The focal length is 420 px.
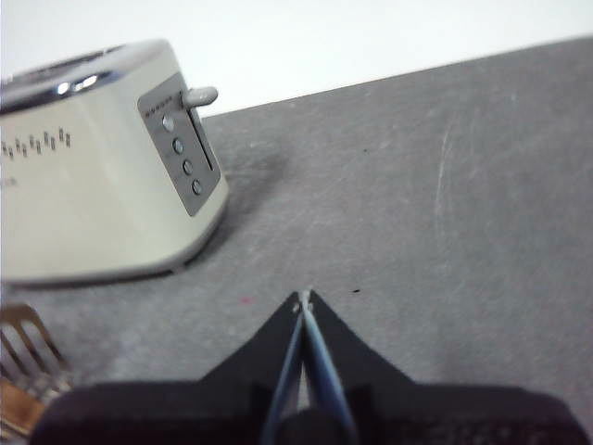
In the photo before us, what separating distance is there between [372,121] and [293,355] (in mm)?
514

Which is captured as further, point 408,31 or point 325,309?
point 408,31

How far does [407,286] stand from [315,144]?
1.016ft

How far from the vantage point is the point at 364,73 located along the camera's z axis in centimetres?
72.7

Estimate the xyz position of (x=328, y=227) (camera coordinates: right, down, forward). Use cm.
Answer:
(2.3, 0.6, 39.0)

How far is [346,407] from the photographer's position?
2.85 inches

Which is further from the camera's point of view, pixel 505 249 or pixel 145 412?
pixel 505 249

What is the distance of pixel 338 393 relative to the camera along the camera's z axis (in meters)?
0.078

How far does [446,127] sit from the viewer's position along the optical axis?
49.9cm

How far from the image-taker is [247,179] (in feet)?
1.729

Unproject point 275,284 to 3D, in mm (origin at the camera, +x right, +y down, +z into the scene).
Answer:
(-23, 52, 343)

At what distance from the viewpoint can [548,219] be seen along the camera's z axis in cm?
32.0

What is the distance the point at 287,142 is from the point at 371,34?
253mm

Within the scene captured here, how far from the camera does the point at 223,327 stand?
31.7 centimetres

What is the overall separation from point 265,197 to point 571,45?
0.516 meters

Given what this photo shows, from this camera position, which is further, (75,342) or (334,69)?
(334,69)

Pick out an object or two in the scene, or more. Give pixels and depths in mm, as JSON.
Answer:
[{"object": "toaster", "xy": [94, 175], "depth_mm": 327}, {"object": "rack", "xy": [29, 347], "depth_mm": 316}]

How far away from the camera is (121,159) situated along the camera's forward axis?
325mm
